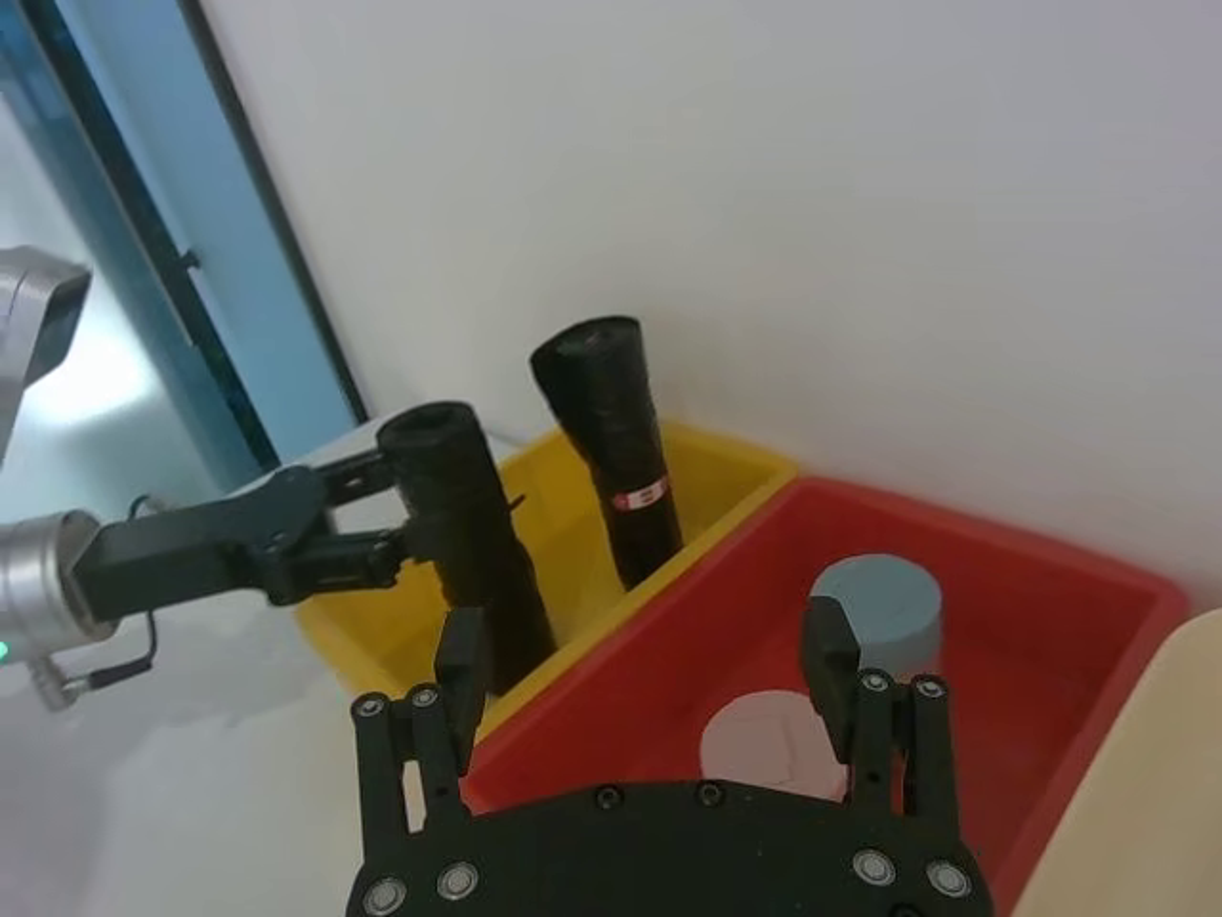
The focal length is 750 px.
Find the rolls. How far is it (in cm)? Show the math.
Pixel: (468, 526)
Endpoints: (418, 561), (516, 534)
Apparent span = √((516 - 418)² + (561 - 534)²) = 102 px
Real span ≈ 5.0 cm
Depth = focal length · real span / apparent span = 750 · 5.0 / 102 = 36.8 cm
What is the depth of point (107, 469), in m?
1.444
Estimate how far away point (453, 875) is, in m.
0.100
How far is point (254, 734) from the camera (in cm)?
42.8
